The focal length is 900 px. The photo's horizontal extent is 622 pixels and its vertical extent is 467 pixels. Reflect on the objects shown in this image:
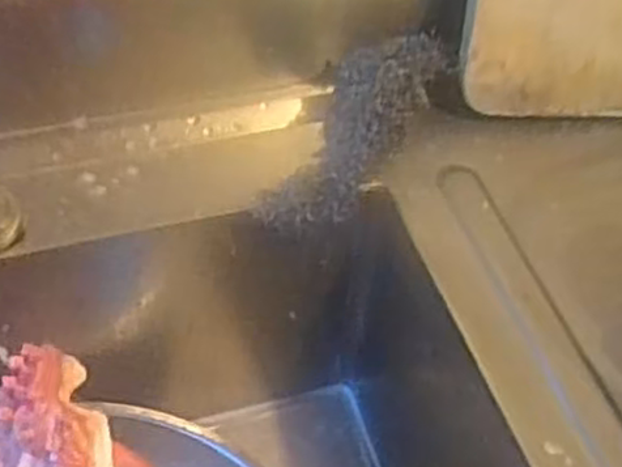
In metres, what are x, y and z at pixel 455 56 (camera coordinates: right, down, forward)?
(0.090, -0.111, 0.564)

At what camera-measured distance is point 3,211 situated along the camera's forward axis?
484mm

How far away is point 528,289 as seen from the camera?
50.1 cm

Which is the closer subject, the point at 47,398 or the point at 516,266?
the point at 47,398

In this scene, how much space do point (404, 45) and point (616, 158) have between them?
0.155 metres

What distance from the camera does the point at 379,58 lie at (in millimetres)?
539

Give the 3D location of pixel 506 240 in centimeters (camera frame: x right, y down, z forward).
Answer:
(11.4, 0.4, 52.4)

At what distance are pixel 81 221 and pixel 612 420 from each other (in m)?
0.305

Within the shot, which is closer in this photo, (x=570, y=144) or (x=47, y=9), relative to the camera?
(x=47, y=9)

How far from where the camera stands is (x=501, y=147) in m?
0.570

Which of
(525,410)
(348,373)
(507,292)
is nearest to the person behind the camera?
(525,410)

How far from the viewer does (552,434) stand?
0.442 metres

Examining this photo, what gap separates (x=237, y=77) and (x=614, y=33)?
235 mm

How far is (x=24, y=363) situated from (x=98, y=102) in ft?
0.743

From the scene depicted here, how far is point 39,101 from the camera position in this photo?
53.1cm

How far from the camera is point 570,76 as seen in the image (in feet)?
1.853

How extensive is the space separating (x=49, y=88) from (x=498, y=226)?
10.88 inches

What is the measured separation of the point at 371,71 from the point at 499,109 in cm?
9.6

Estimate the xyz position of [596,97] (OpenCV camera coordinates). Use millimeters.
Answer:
(183, -87, 577)

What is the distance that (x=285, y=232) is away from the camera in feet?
1.706

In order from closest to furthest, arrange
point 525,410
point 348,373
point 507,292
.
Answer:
point 525,410 → point 507,292 → point 348,373

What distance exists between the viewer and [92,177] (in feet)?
1.748
